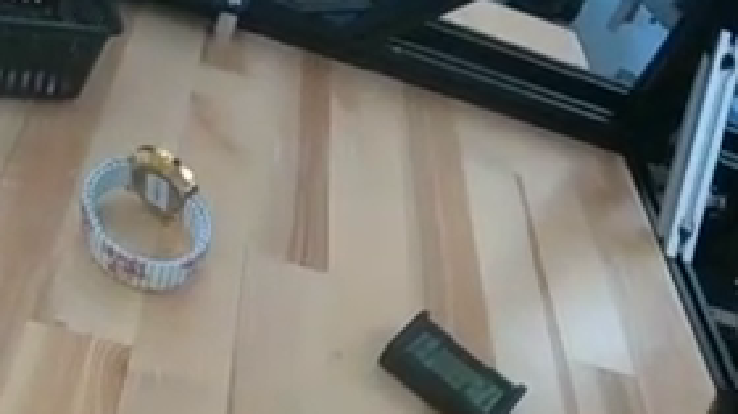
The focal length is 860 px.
With 12 o'clock as straight ahead, which is closer to the direction of the wristwatch for a viewer in front of the camera looking back at it: 3 o'clock or 9 o'clock? -> 3 o'clock.
To tow the wristwatch toward the nearer side edge of the picture, do you pull it right? -> No.
